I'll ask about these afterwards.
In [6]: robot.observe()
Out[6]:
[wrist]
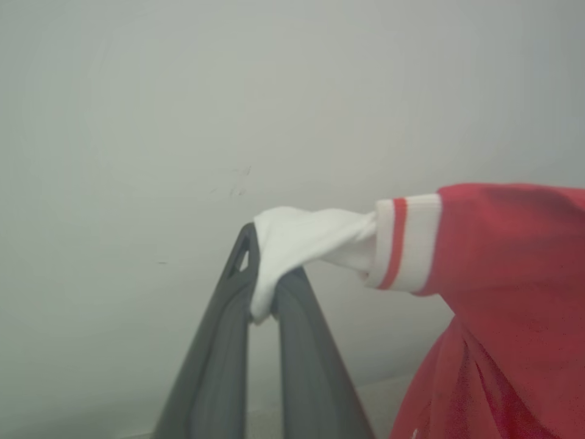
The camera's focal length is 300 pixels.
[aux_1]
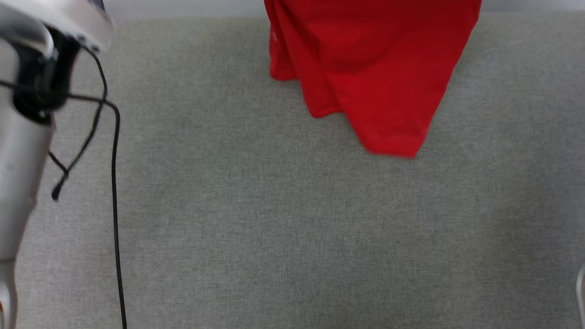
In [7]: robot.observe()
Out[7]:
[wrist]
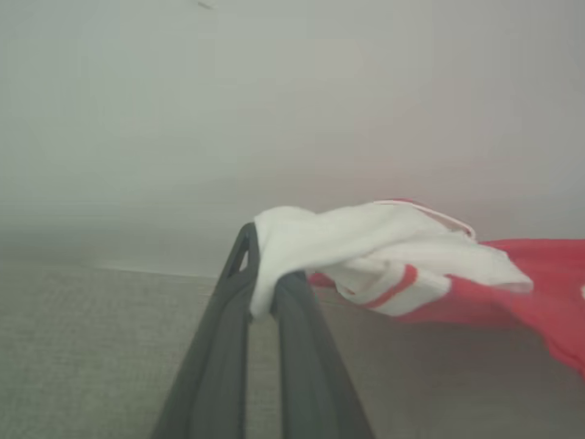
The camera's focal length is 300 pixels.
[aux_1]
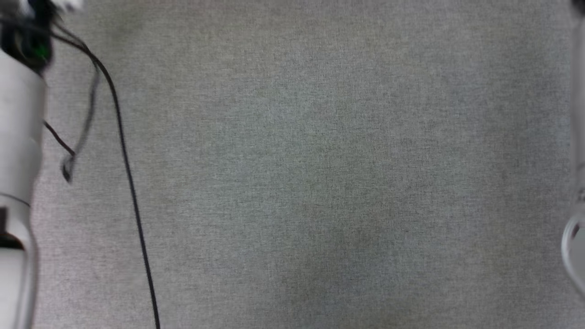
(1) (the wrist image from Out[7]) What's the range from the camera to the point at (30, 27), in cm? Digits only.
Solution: 21.9
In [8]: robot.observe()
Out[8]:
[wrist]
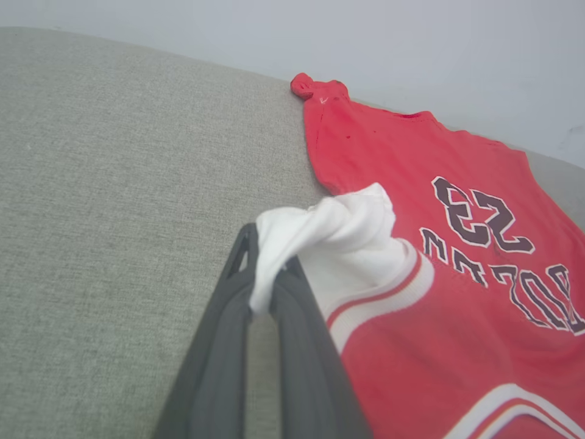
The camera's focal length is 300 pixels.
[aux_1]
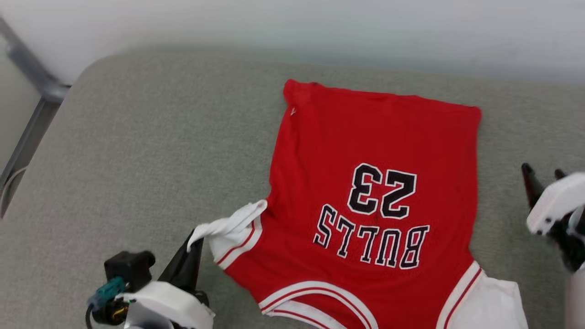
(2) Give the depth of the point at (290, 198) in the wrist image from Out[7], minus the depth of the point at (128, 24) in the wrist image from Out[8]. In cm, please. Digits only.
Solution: -15.0
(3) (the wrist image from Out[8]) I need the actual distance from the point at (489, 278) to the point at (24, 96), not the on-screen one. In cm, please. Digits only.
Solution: 41.7
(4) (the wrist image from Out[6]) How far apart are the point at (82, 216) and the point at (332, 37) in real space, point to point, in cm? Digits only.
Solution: 38.7
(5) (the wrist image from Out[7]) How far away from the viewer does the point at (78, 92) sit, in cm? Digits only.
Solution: 25.6
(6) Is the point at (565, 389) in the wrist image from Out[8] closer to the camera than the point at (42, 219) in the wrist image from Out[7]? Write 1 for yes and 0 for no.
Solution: 1
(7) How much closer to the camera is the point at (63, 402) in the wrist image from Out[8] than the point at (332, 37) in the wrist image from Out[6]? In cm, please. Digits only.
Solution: 22.9
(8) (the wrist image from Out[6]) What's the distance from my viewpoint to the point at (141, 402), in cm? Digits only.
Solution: 48.4
